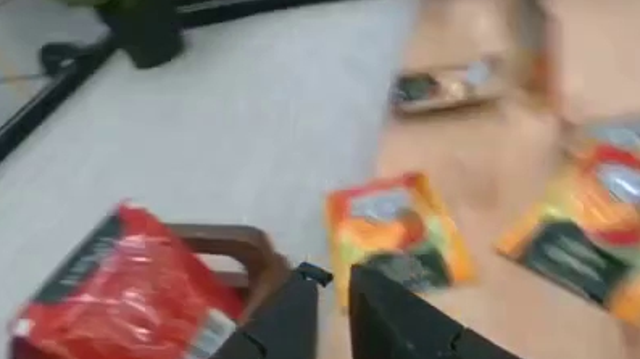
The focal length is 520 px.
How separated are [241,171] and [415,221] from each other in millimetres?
132

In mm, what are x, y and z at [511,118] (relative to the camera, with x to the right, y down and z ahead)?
(117, -37, 331)

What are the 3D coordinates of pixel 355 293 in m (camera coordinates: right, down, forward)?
(0.006, 0.021, 0.096)

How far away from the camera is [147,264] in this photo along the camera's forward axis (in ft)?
0.636

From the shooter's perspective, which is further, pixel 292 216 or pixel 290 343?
pixel 292 216

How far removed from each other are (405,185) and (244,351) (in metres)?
0.245

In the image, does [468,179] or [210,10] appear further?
[210,10]

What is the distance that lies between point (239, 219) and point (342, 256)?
7.9 centimetres

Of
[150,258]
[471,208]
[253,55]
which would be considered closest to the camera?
[150,258]

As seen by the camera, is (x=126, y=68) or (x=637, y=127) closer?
(x=637, y=127)

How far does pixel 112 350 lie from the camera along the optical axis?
17.0cm

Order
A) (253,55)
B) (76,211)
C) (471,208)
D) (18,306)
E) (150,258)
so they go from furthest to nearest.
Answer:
(253,55) > (76,211) > (18,306) > (471,208) > (150,258)

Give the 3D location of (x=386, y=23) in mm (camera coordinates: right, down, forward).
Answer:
(59, -142, 481)

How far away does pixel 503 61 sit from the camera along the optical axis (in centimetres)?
37.7

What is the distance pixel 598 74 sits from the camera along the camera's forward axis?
34.4cm

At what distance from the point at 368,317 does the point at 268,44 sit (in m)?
0.457

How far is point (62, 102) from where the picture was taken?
21.34 inches

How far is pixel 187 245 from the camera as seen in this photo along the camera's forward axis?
21.4 cm

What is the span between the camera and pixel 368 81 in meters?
0.410

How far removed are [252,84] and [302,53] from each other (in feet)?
0.186

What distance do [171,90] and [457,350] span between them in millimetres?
460

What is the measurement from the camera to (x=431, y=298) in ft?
0.798

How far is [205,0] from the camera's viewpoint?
61.5cm
